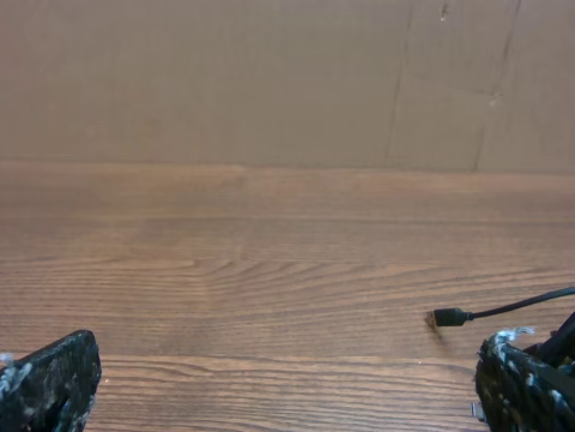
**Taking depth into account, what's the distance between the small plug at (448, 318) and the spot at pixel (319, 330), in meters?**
About 0.106m.

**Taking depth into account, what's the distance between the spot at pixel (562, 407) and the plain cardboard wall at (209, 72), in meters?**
About 0.548m.

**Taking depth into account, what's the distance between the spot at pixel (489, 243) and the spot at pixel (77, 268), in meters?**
About 0.442m.

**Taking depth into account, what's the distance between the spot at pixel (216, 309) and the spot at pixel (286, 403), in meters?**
About 0.109m.

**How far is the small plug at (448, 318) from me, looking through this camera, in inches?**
Roughly 12.4in.

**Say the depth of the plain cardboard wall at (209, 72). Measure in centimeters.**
I'd estimate 53.8cm.

